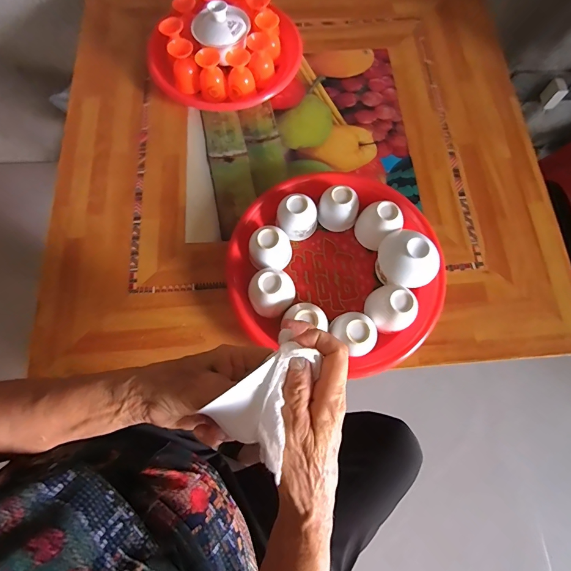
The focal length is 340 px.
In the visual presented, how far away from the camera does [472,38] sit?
1.839 feet

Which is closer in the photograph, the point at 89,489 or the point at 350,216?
the point at 89,489

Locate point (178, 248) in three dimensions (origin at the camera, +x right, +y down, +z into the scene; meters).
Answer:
(-0.140, -0.048, 0.449)

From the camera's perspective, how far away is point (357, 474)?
0.467 meters

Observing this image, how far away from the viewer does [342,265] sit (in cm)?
43.8

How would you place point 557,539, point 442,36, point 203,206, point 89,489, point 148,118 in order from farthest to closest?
1. point 557,539
2. point 442,36
3. point 148,118
4. point 203,206
5. point 89,489

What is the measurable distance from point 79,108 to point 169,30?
17.6 cm

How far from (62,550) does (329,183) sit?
16.70 inches

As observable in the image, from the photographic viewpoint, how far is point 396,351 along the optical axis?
38.4 cm

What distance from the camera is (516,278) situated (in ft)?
1.425

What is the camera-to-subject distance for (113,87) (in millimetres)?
531

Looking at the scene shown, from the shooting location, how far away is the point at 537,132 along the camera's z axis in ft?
3.412

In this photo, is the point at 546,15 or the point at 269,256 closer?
the point at 269,256

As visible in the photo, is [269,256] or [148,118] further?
[148,118]

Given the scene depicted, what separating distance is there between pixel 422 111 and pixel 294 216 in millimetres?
280

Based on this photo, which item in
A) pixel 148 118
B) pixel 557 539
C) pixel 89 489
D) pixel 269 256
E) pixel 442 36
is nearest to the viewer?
pixel 89 489

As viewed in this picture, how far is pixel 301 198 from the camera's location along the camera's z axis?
42.0 centimetres

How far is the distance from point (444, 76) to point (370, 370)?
47.4cm

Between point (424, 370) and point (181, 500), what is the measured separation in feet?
2.446

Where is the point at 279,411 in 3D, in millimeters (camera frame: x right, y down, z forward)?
(-4, 85, 233)

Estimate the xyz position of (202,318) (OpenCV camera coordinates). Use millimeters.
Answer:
(-102, 40, 419)

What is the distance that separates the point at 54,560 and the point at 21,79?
3.406 feet

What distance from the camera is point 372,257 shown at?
0.439m
